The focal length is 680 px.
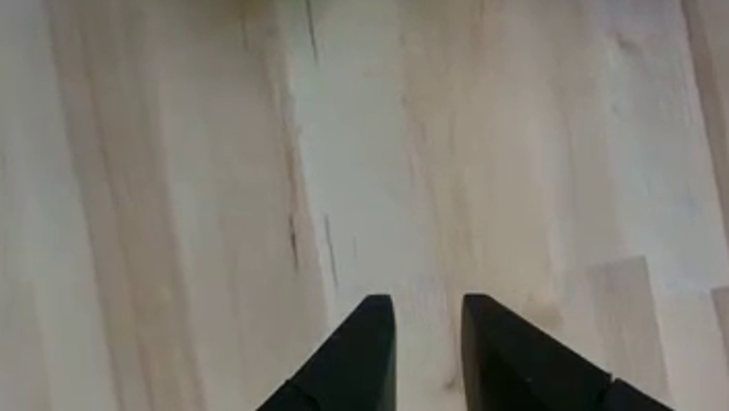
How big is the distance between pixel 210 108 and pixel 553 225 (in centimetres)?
13.4

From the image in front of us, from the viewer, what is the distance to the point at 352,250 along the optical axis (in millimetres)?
233

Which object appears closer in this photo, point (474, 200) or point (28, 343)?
point (28, 343)

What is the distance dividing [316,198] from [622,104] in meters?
0.135

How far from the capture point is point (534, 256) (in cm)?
25.4

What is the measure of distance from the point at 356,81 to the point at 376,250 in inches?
2.36

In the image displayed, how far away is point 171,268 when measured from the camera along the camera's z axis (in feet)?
0.706

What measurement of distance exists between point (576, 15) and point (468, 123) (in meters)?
0.069

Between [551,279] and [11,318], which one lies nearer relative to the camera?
[11,318]

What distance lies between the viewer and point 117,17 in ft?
0.721

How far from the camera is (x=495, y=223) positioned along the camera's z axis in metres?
0.251

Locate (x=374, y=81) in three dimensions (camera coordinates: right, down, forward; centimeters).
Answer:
(0.4, -4.4, 24.3)

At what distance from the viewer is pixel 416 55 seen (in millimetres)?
249

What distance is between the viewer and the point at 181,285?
0.215 metres

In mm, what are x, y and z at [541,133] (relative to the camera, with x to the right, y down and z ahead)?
(69, -28, 261)

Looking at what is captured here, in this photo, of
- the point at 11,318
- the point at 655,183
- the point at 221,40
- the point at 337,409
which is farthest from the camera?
the point at 655,183

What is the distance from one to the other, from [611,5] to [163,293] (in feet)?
0.690

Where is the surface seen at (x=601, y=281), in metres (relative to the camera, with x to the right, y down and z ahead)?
(0.093, 0.030, 0.261)

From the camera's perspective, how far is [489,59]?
258 millimetres

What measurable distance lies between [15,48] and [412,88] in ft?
0.428

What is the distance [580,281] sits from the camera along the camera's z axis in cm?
25.8

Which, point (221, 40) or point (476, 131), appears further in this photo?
point (476, 131)

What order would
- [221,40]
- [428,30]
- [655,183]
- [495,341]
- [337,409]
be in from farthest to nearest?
1. [655,183]
2. [428,30]
3. [221,40]
4. [495,341]
5. [337,409]
